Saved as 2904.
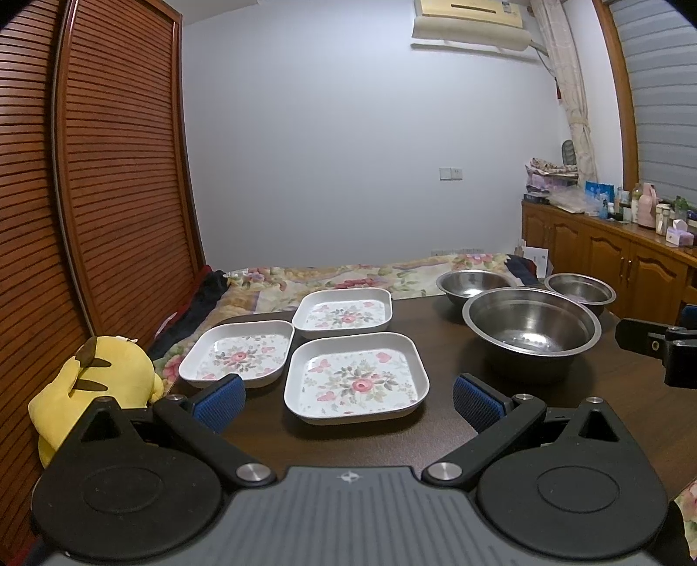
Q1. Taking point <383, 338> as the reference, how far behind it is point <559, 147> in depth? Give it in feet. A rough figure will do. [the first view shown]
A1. ~5 feet

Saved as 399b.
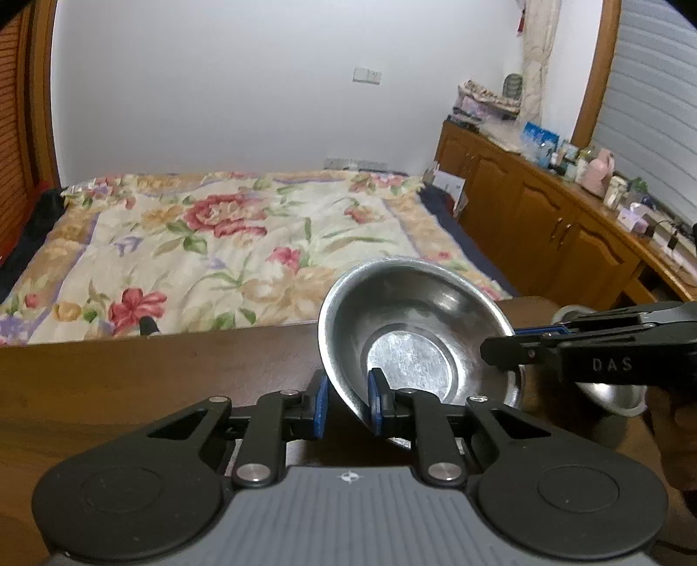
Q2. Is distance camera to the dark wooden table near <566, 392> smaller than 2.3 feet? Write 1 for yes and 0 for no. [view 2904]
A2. 1

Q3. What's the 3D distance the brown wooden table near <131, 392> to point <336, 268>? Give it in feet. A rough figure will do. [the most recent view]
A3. ~2 feet

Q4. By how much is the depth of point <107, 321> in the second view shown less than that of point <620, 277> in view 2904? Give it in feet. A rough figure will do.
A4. 2 feet

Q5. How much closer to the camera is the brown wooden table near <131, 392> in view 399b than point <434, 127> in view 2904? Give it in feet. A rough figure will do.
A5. 6 feet

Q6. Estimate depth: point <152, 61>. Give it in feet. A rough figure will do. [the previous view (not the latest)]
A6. ~3 feet

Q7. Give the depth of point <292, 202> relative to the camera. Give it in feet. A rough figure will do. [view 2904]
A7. ~7 feet

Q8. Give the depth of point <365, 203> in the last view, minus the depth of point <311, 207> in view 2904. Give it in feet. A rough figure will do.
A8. -4 feet

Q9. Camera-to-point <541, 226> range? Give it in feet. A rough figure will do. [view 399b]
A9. ~4 feet

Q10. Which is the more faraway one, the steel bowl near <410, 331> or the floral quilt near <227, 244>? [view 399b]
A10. The floral quilt

